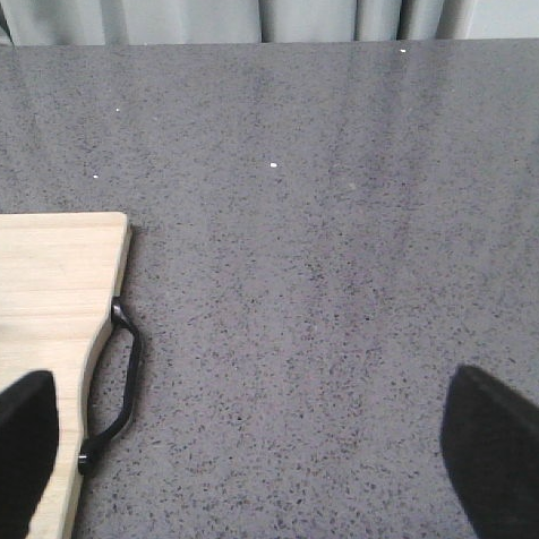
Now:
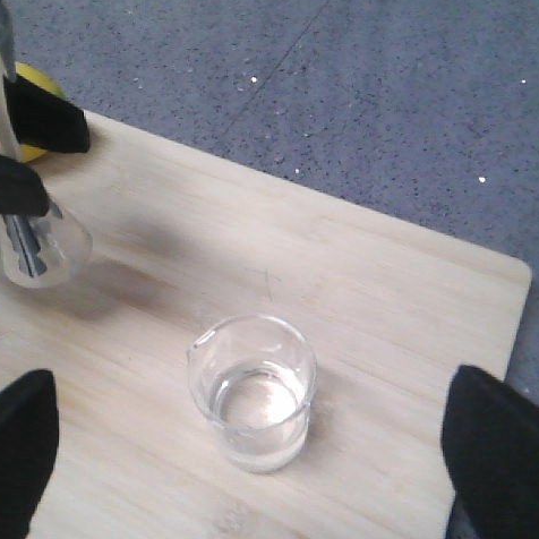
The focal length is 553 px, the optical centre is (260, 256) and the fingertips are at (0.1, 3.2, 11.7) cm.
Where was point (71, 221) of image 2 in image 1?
out of view
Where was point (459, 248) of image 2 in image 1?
[72, 218]
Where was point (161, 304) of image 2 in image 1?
out of view
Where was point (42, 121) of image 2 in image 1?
out of view
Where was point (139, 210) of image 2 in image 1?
out of view
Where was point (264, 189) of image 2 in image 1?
out of view
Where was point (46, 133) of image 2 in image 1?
out of view
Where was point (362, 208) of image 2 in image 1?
out of view
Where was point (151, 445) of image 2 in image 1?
out of view
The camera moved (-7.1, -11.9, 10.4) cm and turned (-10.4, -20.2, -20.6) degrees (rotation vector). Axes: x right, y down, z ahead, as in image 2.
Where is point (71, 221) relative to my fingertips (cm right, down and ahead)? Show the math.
In image 1: out of view, so can't triangulate
Estimated depth ~ 25.8 cm
Right of the camera = (x - centre x) * depth / focal length = (71 - 260) * 25.8 / 553 = -8.8 cm
Down from the camera = (y - centre y) * depth / focal length = (221 - 256) * 25.8 / 553 = -1.6 cm
Offset = (right, down, depth) - fingertips = (-8.8, -1.6, 25.8) - (0.1, 3.2, 11.7) = (-8.9, -4.8, 14.1) cm
If I closed now, would that point be between the fingertips? no
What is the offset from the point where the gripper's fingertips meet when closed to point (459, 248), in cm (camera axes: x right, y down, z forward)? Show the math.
In image 1: (72, 218)
Lens distortion: small
With the camera's turn undone = (72, 218) rotated by (10.4, 20.2, 20.6) degrees = (310, 91)
Parallax in y = 91 - 248 = -157 px
Pixels from centre = 91 - 256 = -165 px
Depth = (focal length * move down - pixels from centre * move ahead) / parallax = (553 * (-11.9) - (-165) * 10.4) / (-157) = (-6580.7 - (-1716)) / (-157) = -4864.7 / (-157) = 31.0 cm
Right of the camera = (x - centre x) * depth / focal length = (459 - 260) * 31.0 / 553 = 11.2 cm
Down from the camera = (y - centre y) * depth / focal length = (248 - 256) * 31.0 / 553 = -0.4 cm
Offset = (right, down, depth) - fingertips = (11.2, -0.4, 31.0) - (0.1, 3.2, 11.7) = (11.1, -3.6, 19.3) cm
If I closed now, would that point be between the fingertips? no
